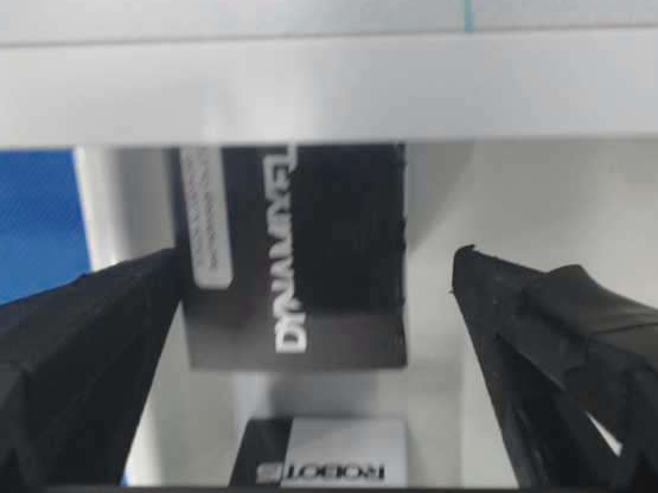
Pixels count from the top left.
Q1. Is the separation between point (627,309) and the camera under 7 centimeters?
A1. No.

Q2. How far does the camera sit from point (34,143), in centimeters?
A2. 11.7 centimeters.

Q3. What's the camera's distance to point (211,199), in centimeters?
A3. 14.9 centimeters.

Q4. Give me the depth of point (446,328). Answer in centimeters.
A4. 21.4 centimeters.

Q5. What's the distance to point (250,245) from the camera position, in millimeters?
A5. 151 millimeters.

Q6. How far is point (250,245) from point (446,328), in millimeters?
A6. 82 millimeters.

